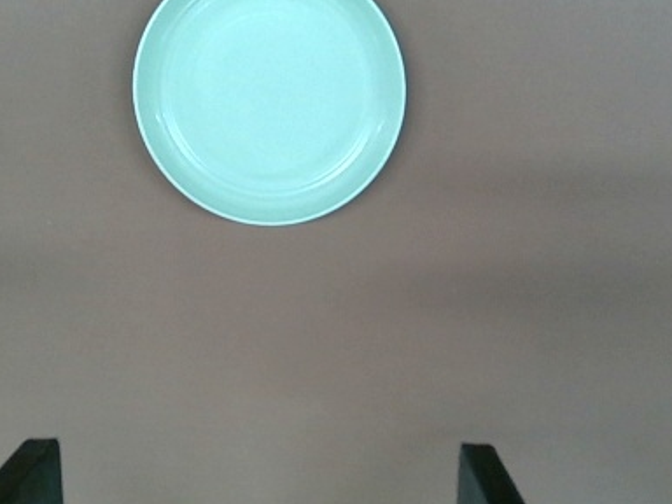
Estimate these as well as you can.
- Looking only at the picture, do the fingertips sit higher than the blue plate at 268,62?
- No.
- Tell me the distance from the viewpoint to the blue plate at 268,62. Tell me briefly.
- About 50.7 cm.
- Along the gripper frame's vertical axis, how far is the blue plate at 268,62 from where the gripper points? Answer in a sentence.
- Go 13.2 cm up.
